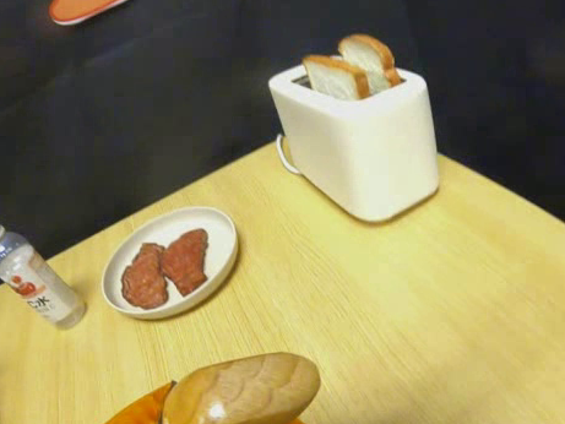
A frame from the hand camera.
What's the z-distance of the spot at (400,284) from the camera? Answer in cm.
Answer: 37 centimeters.
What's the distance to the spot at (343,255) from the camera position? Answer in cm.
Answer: 43 centimeters.
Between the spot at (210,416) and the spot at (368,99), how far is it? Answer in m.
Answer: 0.35 meters.
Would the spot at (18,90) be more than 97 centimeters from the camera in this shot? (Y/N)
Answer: N.
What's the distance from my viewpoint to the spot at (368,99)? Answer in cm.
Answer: 36 centimeters.
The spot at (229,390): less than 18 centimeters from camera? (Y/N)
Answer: Y.
